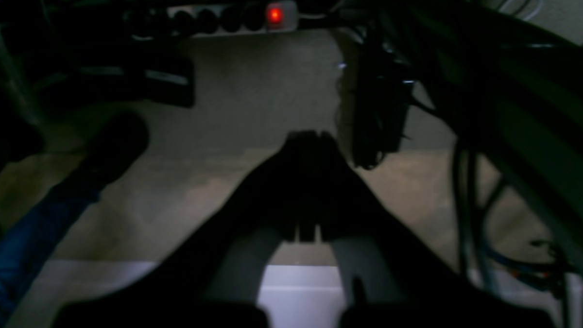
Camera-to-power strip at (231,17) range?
about 18.4 inches
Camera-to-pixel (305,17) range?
about 18.8 inches
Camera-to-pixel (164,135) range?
about 30.0 inches
